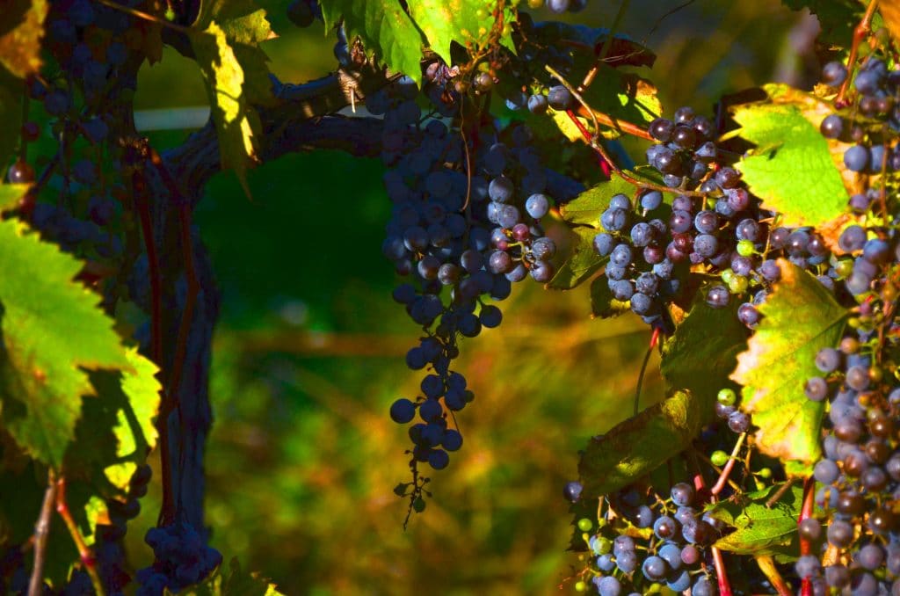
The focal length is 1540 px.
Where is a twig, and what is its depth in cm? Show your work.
Pixel: (642, 379)
Endpoints: (635, 414), (650, 345)
Span in the image = √((650 − 635)² + (414 − 345)²) = 71 px
Physical span ≈ 3.8 cm
Depth = focal length × physical span / span in the image = 1540 × 3.8 / 71 = 82.4 cm
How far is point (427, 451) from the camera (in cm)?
83.1
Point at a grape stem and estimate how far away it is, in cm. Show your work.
Pixel: (599, 146)
Endpoints: (544, 67), (704, 196)
Span in the image = √((704 − 544)² + (196 − 67)²) = 206 px
Physical span ≈ 10.7 cm
Depth = focal length × physical span / span in the image = 1540 × 10.7 / 206 = 80.0 cm
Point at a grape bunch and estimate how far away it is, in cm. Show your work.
Pixel: (456, 239)
Endpoints: (442, 467), (449, 70)
Span in the image = √((449 − 442)² + (467 − 70)²) = 397 px
Physical span ≈ 21.3 cm
Depth = focal length × physical span / span in the image = 1540 × 21.3 / 397 = 82.6 cm
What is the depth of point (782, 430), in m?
0.71
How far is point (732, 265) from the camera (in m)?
0.76
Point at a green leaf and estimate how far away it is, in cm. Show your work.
Pixel: (788, 364)
Endpoints: (776, 455), (799, 268)
Span in the image = √((799 − 776)² + (455 − 268)²) = 188 px
Physical span ≈ 8.6 cm
Depth = focal length × physical span / span in the image = 1540 × 8.6 / 188 = 70.4 cm
